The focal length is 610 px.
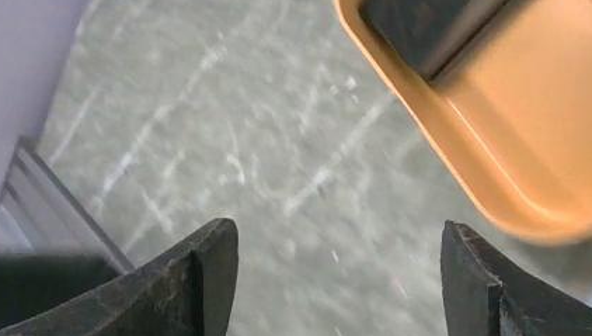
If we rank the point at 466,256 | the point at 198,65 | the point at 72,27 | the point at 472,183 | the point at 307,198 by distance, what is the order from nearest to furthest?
the point at 466,256, the point at 472,183, the point at 307,198, the point at 198,65, the point at 72,27

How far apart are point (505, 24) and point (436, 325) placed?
158 mm

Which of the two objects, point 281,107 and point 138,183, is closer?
point 281,107

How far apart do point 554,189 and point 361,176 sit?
11.4cm

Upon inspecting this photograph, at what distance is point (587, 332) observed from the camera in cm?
7.7

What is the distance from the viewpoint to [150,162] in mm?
486

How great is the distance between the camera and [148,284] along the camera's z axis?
10.8 centimetres

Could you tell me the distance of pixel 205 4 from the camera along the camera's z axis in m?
0.455

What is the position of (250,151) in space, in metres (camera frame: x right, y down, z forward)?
(-0.030, -0.011, 0.413)

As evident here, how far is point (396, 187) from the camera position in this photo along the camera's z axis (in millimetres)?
335

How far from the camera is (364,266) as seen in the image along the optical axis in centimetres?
34.6

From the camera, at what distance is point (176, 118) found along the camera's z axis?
0.469 m

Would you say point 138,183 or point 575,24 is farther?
point 138,183

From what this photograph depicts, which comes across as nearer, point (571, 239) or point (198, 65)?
point (571, 239)

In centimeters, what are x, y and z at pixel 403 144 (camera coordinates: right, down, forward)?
(6.0, -1.3, 33.4)

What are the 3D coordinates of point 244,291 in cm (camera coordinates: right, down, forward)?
(-3.3, 8.1, 40.8)

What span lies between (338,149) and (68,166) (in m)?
0.306

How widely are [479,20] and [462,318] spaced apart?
208 mm

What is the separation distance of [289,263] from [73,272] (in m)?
0.212

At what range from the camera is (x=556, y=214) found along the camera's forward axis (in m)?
0.271

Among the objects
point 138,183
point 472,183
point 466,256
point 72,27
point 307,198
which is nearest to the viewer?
point 466,256

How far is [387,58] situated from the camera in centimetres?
31.0

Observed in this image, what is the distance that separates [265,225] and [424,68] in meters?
0.157
